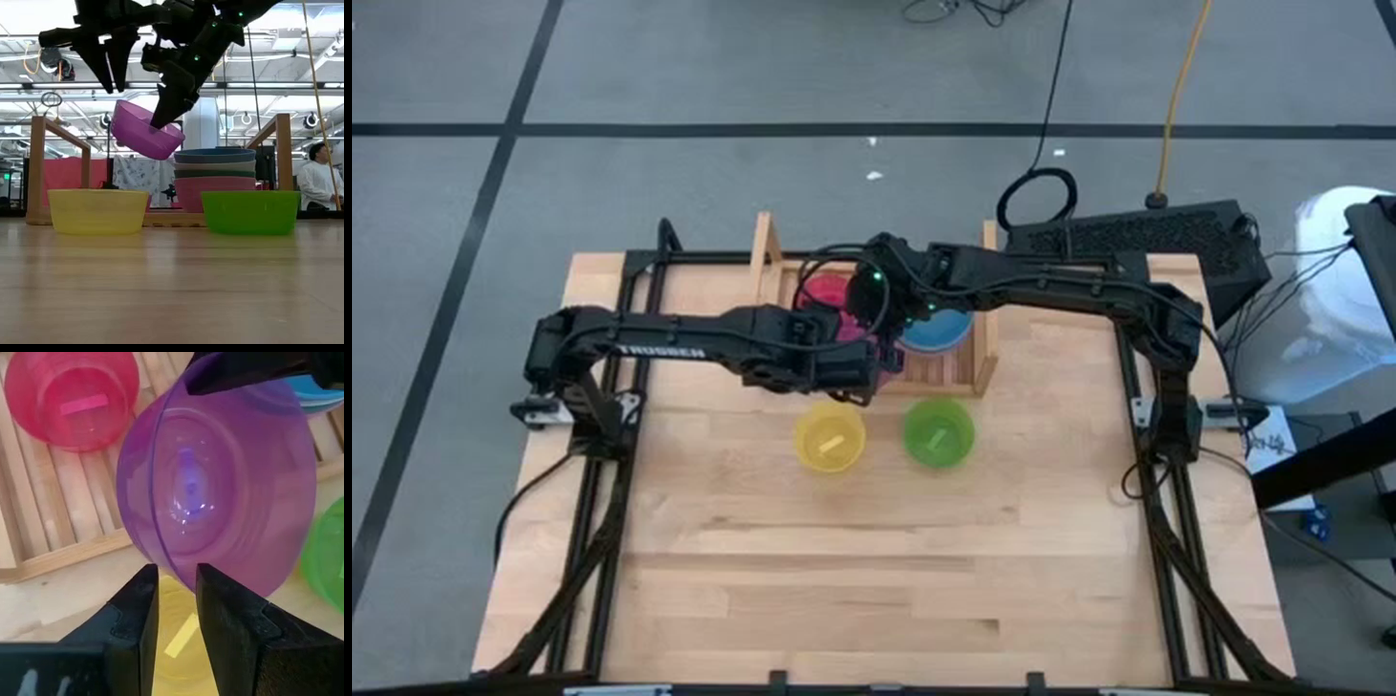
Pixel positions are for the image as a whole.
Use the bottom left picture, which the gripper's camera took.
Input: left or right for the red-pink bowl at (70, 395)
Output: left
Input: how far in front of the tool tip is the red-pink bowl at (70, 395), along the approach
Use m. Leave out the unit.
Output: 0.244
